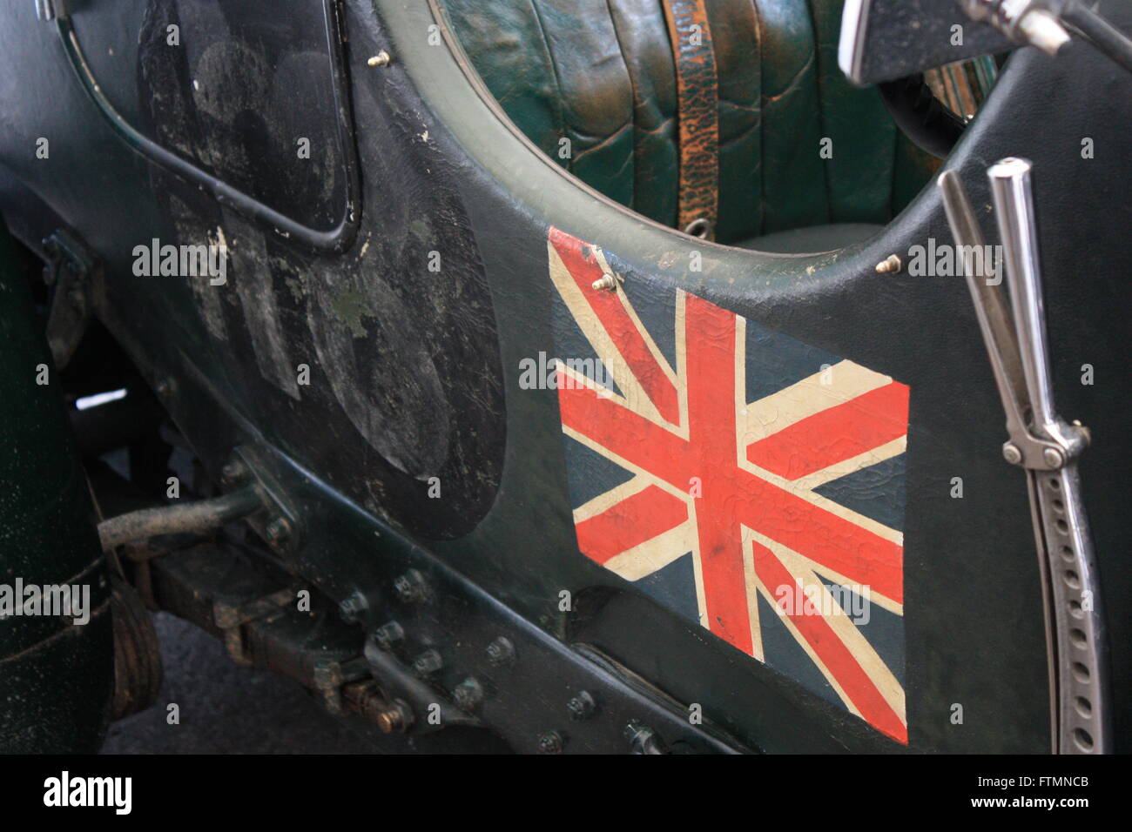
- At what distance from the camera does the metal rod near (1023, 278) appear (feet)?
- 3.7 feet
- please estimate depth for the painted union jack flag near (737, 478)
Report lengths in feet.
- 4.5 feet
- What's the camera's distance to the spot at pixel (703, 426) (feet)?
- 4.6 feet
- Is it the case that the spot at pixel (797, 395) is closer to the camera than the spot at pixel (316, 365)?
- Yes
